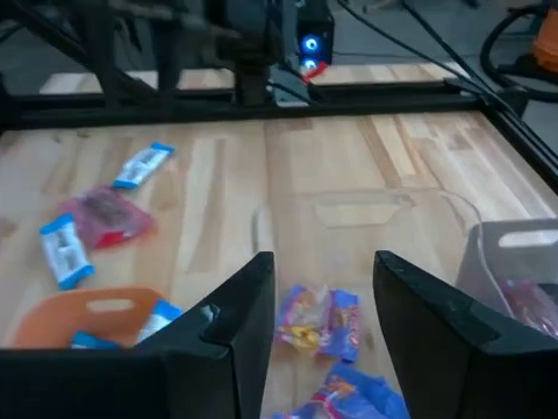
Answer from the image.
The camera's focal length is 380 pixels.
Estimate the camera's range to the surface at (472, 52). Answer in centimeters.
273.6 cm

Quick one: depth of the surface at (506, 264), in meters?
0.327 m

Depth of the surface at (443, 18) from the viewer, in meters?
3.313 m

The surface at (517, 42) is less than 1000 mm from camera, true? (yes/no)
no

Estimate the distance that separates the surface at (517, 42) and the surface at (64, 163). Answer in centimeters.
342.2 cm

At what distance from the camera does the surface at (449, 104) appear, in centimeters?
58.0 cm

